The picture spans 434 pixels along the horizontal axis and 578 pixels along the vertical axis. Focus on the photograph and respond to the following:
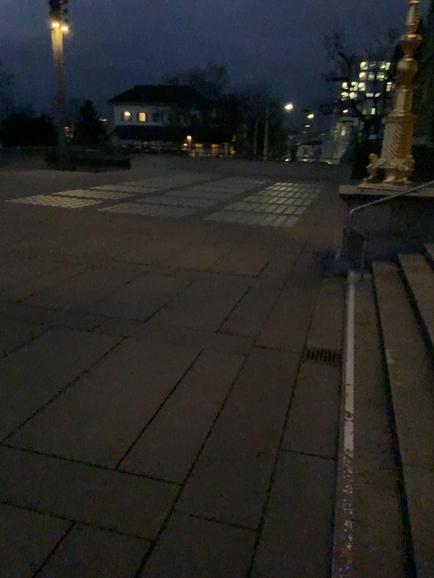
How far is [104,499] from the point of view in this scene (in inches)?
94.8

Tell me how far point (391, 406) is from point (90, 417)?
74.9 inches

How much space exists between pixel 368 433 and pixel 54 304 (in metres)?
3.42

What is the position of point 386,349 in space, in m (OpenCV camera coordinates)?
(1.34, 0.53, 3.79)

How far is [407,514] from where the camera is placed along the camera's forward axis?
7.03 ft

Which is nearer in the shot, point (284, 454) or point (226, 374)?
point (284, 454)

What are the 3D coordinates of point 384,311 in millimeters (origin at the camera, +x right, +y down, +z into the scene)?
(1587, 273, 4547)

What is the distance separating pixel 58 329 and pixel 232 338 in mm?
1607

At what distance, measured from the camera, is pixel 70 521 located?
226 cm

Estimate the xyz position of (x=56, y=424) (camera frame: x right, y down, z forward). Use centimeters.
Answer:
(-100, 89, 301)

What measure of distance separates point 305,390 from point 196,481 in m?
1.29

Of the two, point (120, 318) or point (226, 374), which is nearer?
point (226, 374)

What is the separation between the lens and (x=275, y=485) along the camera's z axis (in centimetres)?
256

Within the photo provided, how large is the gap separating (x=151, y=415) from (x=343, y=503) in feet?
4.43

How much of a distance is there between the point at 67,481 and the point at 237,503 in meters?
0.89

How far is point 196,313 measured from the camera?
498cm

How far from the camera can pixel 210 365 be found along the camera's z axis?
154 inches

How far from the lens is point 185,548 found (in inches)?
84.0

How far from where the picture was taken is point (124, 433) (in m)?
2.95

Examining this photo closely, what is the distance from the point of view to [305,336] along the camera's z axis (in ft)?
15.0

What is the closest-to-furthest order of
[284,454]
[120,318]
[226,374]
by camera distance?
[284,454] → [226,374] → [120,318]

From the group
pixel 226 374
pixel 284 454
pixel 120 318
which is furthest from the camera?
pixel 120 318
